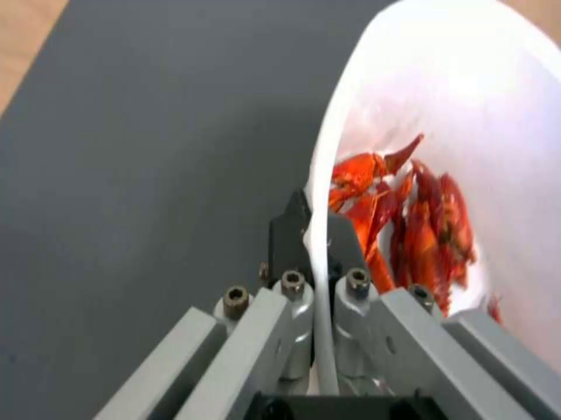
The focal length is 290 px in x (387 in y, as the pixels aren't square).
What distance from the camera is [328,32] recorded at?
0.972 feet

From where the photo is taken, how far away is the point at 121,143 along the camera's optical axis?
0.204 m

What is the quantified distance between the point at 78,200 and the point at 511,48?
0.285m

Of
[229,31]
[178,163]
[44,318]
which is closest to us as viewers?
[44,318]

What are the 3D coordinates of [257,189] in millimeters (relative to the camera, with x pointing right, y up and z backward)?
(-17, 13, -218)

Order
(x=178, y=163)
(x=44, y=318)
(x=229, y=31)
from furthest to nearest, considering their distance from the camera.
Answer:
(x=229, y=31)
(x=178, y=163)
(x=44, y=318)

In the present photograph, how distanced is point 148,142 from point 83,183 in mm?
47

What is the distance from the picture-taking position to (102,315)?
0.167 meters

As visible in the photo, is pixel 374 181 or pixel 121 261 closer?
pixel 121 261

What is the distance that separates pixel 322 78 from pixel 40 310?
25.2 cm

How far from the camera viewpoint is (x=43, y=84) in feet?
0.670

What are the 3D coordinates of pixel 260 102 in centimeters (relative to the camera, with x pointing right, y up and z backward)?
(-1.7, 7.1, -24.6)

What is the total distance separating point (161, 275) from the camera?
182 millimetres

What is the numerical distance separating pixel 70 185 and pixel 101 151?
26mm

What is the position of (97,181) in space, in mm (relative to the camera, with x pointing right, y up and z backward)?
(-124, 15, -191)

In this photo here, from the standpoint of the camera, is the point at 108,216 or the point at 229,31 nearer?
the point at 108,216

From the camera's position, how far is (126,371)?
0.161 metres

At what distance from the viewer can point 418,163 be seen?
0.740 feet

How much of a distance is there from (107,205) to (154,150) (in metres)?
0.043

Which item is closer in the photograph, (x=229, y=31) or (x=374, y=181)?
(x=374, y=181)

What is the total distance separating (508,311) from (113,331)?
0.267m

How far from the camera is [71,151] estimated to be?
19.4 cm

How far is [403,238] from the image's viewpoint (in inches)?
8.40
